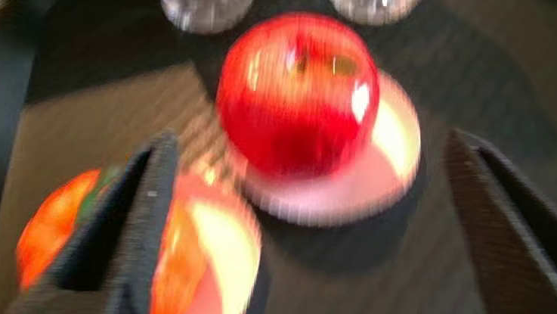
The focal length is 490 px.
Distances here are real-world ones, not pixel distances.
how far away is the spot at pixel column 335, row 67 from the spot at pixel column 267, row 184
around 0.074 meters

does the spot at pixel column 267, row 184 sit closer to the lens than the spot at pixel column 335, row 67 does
no

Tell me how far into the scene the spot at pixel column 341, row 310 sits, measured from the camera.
around 0.233 meters

